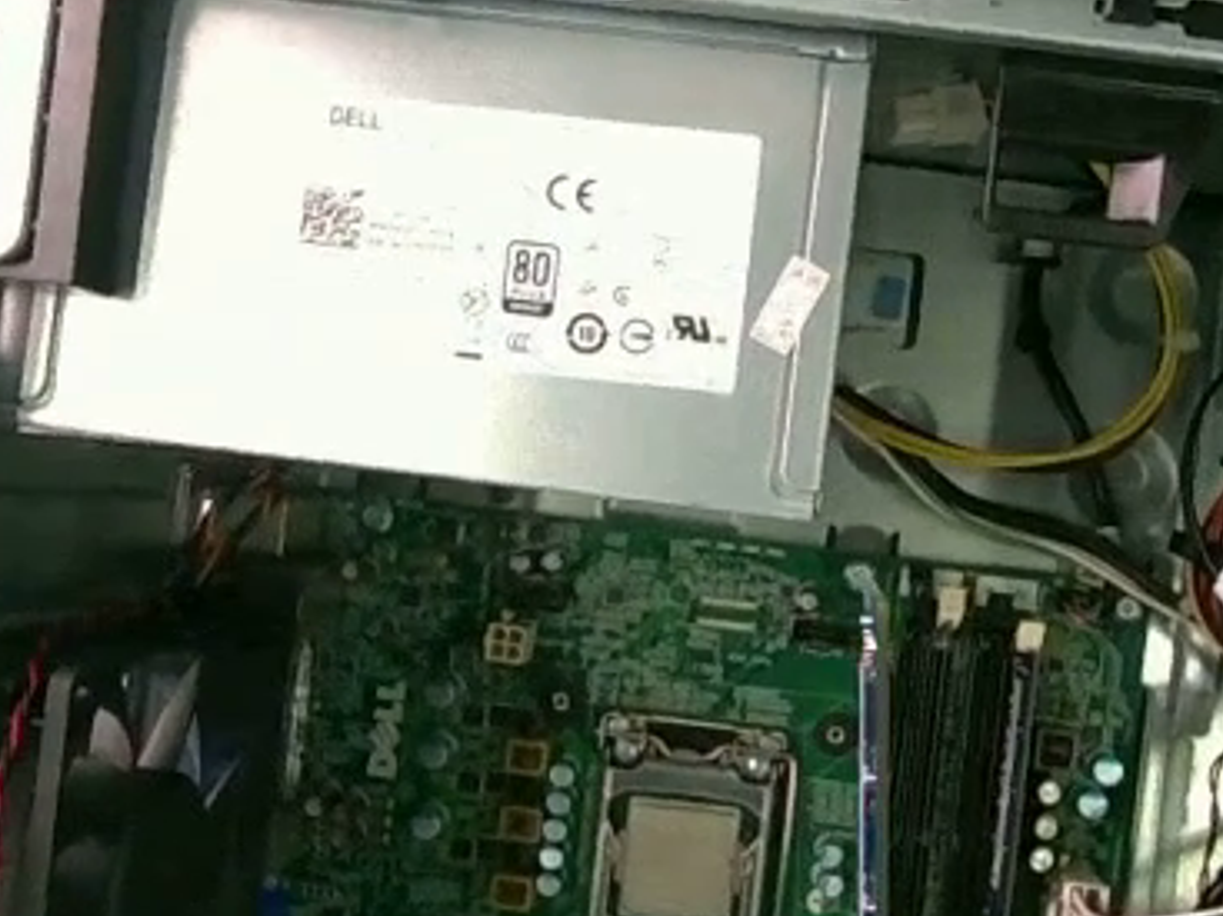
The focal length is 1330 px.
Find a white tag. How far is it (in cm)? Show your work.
Pixel: (778, 324)
Edge pixels: (767, 348), (811, 265)
Size in the image = √((811 - 767)² + (348 - 265)²) = 94 px
True size ≈ 1.5 cm
Distance from the camera = focal length · true size / size in the image = 1330 · 1.5 / 94 = 21.2 cm
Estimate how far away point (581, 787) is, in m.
0.354
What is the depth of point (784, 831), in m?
0.350
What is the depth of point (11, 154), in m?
0.206
